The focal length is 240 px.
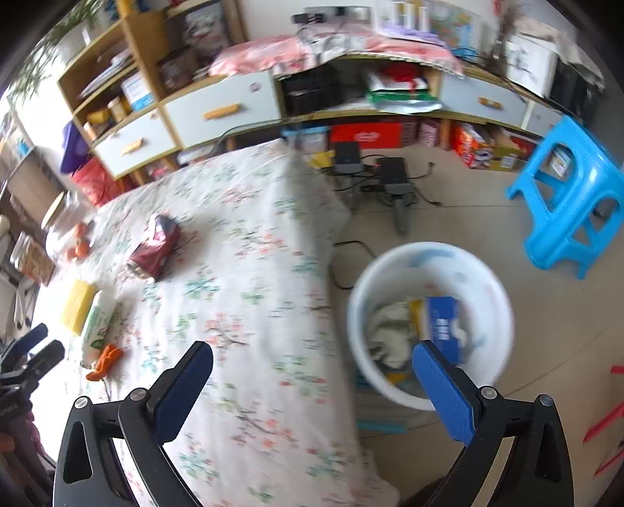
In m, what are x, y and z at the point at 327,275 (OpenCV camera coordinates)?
(0.016, 0.001, 0.273)

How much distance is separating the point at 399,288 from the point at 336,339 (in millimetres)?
140

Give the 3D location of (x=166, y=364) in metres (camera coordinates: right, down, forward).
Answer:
(-0.162, 0.098, 0.216)

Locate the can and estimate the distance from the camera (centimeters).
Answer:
(153,249), 25.6 centimeters

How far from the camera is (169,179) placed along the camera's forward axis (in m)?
0.377

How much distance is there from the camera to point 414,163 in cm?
79.0

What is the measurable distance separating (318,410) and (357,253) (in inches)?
19.27

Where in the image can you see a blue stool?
(569, 199)

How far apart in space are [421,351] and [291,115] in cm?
79.8

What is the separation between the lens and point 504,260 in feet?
1.839

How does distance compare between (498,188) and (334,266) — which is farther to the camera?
(498,188)

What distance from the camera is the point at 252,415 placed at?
0.605ft

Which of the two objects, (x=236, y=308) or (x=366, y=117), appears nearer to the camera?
(x=236, y=308)

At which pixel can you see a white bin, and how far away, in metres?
(429, 323), 0.272 metres

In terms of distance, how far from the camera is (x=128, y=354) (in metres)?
0.224

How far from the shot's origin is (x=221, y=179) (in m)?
0.347

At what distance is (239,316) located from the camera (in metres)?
0.234

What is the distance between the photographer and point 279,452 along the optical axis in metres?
0.165

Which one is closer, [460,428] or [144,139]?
[460,428]

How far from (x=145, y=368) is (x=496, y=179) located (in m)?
1.193
